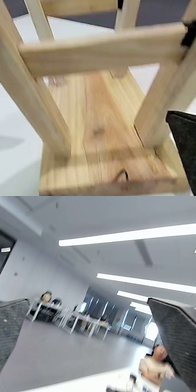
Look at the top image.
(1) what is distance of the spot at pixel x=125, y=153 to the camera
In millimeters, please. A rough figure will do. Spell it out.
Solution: Two hundred six millimetres.
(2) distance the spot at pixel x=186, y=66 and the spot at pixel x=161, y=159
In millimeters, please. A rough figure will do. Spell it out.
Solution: One hundred millimetres.
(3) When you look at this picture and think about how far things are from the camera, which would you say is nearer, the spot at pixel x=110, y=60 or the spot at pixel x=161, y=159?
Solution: The spot at pixel x=110, y=60.
